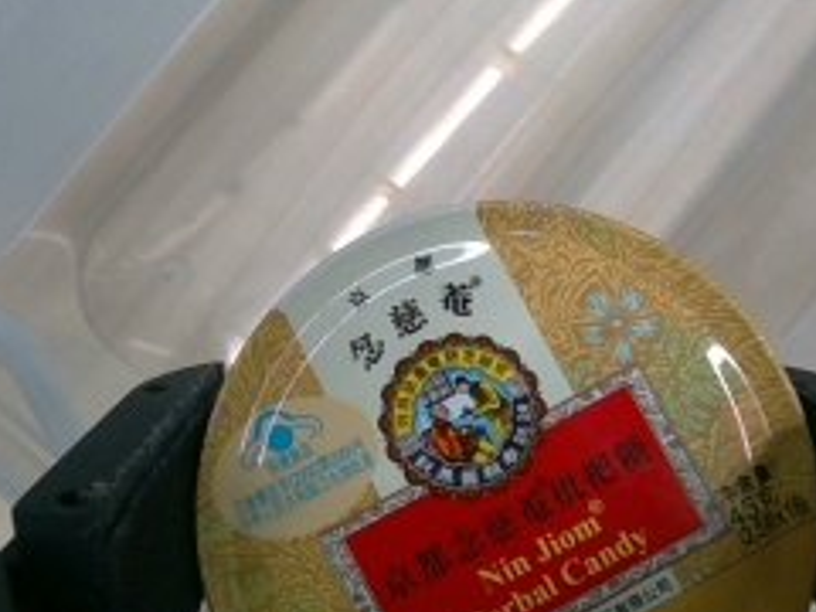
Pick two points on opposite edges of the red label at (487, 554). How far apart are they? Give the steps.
Real size ≈ 3.4 cm
Endpoints: (384, 611), (667, 456)
Size in the image = sqrt((667 - 384)^2 + (611 - 456)^2) = 323 px
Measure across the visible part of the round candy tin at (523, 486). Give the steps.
Real size ≈ 6.6 cm
Endpoints: (202, 486), (814, 486)
Size in the image = 814 - 202 = 612 px
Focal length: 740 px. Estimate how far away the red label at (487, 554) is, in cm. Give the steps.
Depth = focal length * real size / size in the image = 740 * 3.4 / 323 = 7.8 cm
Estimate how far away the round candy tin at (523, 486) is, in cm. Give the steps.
Depth = focal length * real size / size in the image = 740 * 6.6 / 612 = 8.0 cm
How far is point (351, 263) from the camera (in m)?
0.081
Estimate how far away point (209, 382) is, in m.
0.091
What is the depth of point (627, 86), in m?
0.213
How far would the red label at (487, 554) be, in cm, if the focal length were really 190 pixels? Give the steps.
Depth = focal length * real size / size in the image = 190 * 3.4 / 323 = 2.0 cm
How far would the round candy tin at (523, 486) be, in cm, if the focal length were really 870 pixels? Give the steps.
Depth = focal length * real size / size in the image = 870 * 6.6 / 612 = 9.4 cm
